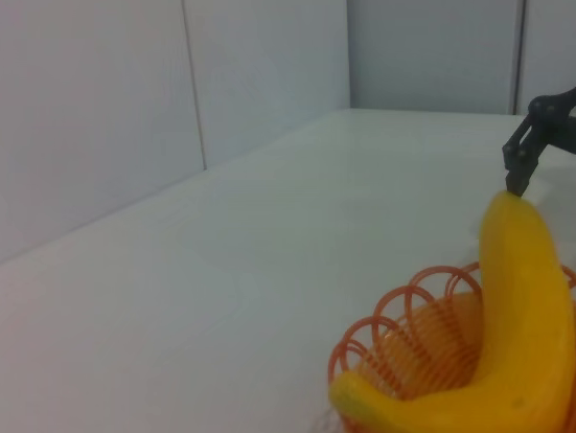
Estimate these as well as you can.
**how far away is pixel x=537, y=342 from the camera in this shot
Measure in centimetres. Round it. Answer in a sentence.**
The camera is 28 cm from pixel x=537, y=342.

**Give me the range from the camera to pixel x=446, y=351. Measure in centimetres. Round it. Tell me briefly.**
Estimated at 34 cm.

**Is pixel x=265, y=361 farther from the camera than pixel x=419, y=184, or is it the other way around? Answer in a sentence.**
Pixel x=419, y=184 is further.

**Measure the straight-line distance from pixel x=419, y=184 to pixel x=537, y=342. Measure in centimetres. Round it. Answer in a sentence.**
I get 40 cm.

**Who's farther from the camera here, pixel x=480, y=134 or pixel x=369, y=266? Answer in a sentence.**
Pixel x=480, y=134 is further away.

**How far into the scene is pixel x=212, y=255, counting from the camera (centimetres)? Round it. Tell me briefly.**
55 cm, roughly.

